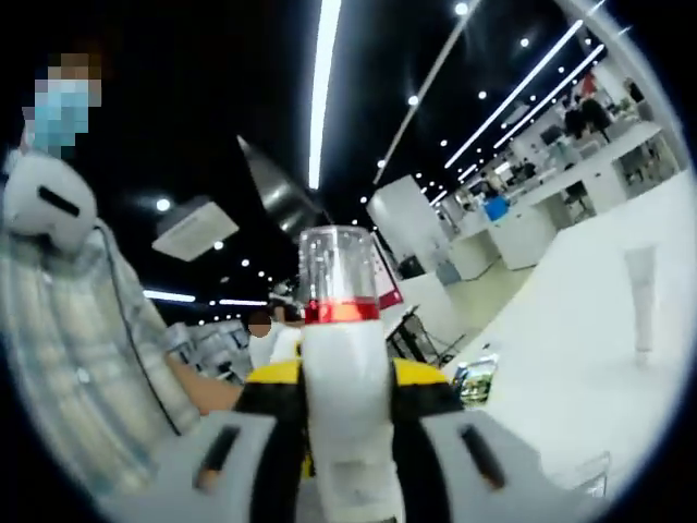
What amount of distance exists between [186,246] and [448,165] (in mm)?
5867

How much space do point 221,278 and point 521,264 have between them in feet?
18.264

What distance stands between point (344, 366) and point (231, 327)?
644.7 centimetres

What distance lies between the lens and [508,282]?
2.341m

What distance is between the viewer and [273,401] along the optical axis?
0.071m

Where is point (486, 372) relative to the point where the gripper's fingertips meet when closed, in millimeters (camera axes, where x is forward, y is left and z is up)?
(264, -291, -192)

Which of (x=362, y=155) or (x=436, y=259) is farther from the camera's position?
(x=436, y=259)

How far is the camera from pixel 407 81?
215.1cm

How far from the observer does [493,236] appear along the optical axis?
2.580 m

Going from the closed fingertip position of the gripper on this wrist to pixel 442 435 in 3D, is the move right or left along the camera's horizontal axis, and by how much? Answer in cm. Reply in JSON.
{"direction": "right", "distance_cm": 1.7}

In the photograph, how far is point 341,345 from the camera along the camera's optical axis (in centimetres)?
8.9

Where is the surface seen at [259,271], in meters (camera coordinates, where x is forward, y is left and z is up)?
(5.516, 2.273, -0.306)

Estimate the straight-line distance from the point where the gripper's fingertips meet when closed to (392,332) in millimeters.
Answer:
469

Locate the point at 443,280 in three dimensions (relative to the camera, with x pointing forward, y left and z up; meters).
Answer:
(4.218, -1.868, -0.408)

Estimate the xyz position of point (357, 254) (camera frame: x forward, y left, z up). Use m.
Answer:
(0.102, -0.004, 0.002)

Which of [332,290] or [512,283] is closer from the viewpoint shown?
[332,290]

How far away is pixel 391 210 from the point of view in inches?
183.95

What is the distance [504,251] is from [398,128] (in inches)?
95.11

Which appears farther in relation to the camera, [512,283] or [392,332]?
[512,283]

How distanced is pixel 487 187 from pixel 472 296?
2939 millimetres

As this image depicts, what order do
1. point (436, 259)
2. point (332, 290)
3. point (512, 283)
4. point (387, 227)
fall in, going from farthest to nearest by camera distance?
point (387, 227) > point (436, 259) > point (512, 283) > point (332, 290)

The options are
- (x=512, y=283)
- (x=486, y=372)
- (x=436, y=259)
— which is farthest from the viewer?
(x=436, y=259)

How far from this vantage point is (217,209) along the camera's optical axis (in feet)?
7.255

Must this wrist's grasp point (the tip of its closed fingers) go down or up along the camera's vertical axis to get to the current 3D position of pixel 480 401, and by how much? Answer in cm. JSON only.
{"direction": "down", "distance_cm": 21.6}

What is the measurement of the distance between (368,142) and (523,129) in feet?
14.763

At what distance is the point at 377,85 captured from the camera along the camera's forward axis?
2095 mm

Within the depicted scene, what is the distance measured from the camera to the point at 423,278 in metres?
2.068
